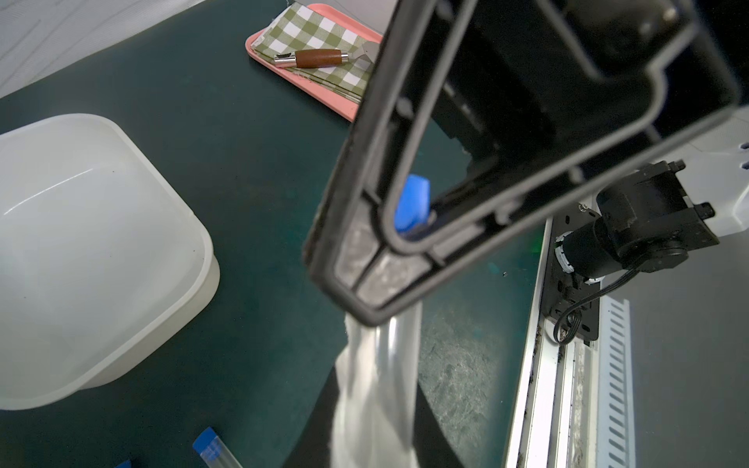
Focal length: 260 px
Query: How far must I push the gripper forward so the fingertips line up with the small blue cap at (206, 437)?
Result: About 5.9 centimeters.
Query: Which vertical way does the arm shift, in its camera's picture, to aim straight at the small blue cap at (206, 437)?
Result: Down, as the camera sees it.
Query: How far to the side of the end effector does the small blue cap at (206, 437) lie?
Result: 13.8 centimeters to the left.
